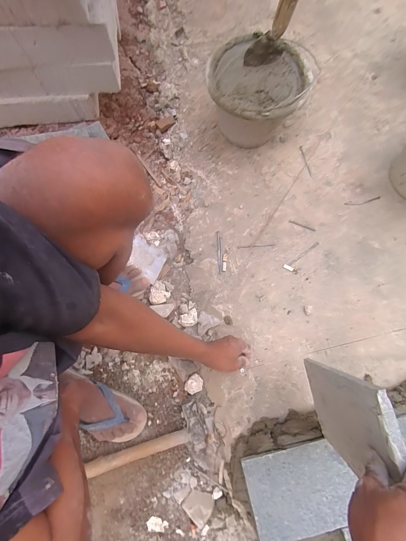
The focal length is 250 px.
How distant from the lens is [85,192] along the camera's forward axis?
0.219m

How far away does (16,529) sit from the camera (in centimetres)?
23.9

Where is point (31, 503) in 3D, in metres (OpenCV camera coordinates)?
(-0.175, 0.238, 0.259)

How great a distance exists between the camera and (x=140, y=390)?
63.3 cm

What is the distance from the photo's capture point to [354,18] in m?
0.868

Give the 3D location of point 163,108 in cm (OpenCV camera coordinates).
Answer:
(-12.0, -49.9, 78.1)

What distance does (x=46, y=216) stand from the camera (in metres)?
0.228

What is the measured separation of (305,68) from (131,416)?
3.058 feet

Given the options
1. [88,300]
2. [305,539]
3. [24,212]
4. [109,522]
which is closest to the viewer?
[24,212]

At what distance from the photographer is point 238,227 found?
27.41 inches

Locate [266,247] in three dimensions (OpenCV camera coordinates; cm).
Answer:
(17.1, -6.3, 68.6)

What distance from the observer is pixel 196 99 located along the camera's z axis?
2.569 ft

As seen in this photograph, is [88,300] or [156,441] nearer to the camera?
[88,300]

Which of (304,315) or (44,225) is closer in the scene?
(44,225)

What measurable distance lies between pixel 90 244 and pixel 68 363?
0.260m

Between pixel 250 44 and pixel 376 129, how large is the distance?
17.61 inches

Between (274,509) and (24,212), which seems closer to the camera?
(24,212)

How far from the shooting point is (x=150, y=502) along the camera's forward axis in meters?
0.578

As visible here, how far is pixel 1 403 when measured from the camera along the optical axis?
9.31 inches

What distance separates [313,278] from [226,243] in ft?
0.804

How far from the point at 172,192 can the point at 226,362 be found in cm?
48.9

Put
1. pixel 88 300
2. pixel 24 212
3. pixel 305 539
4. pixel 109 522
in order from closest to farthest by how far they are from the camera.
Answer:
pixel 24 212 < pixel 88 300 < pixel 305 539 < pixel 109 522

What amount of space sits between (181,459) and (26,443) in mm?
469
